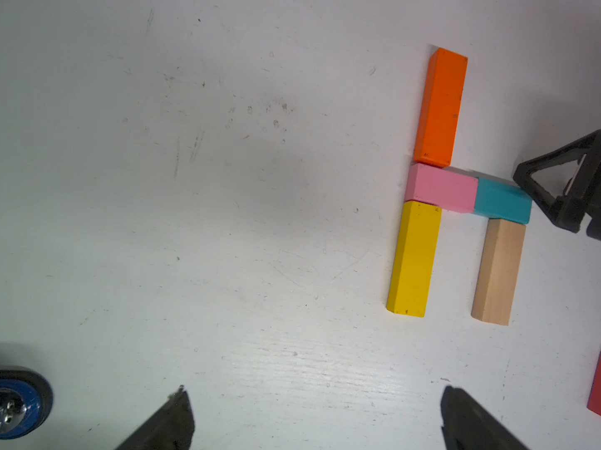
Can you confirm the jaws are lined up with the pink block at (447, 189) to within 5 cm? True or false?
False

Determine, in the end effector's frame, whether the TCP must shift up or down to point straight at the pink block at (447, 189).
Up

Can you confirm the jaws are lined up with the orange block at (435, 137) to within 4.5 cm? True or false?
False

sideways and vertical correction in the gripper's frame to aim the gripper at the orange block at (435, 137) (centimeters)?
9.3 cm to the right, 5.9 cm up

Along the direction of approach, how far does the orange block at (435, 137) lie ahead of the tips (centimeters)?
About 18.2 cm

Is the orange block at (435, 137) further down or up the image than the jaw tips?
Up

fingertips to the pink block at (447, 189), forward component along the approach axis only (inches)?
About 6.5 in

